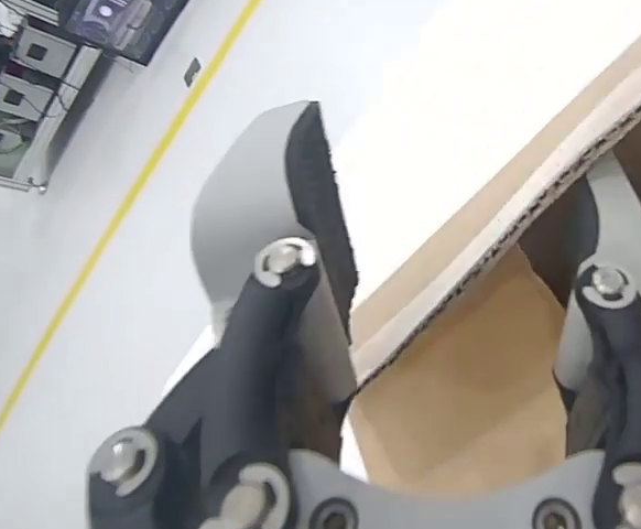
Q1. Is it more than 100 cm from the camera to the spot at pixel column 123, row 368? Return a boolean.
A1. True

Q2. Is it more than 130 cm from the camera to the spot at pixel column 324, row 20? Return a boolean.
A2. True

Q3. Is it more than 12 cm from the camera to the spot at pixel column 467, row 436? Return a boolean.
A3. True

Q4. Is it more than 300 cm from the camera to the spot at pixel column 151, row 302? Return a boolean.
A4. False

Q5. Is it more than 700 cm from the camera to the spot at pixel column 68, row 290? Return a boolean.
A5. False

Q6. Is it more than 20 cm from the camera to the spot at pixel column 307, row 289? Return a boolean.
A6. False

